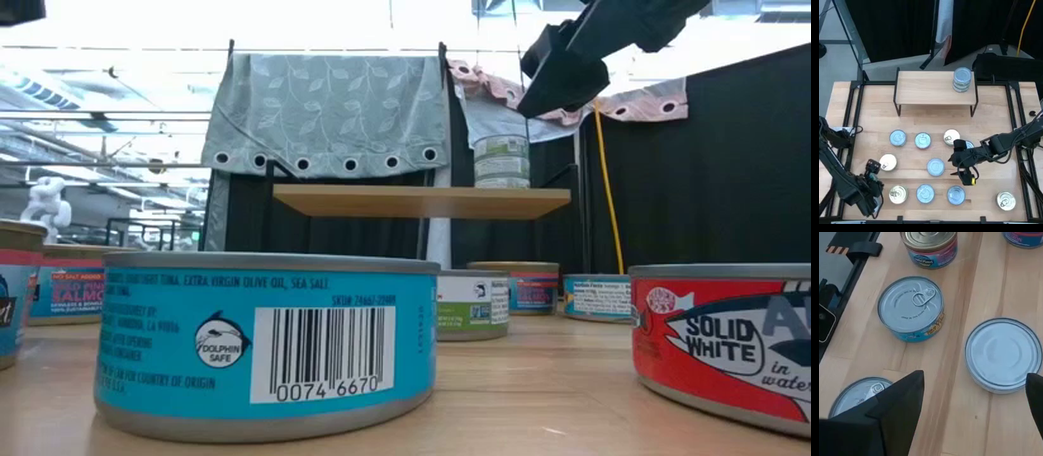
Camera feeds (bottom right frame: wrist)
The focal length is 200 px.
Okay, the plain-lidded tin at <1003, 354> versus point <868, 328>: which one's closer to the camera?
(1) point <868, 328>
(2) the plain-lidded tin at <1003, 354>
(2) the plain-lidded tin at <1003, 354>
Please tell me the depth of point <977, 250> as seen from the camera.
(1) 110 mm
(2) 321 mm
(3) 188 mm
(2) 321 mm
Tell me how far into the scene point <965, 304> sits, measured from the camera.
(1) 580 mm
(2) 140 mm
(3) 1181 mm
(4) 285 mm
(4) 285 mm
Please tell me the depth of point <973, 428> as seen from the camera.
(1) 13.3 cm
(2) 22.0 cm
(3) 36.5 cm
(2) 22.0 cm
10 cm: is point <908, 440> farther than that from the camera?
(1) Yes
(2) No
(2) No
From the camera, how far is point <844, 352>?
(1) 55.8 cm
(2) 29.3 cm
(2) 29.3 cm
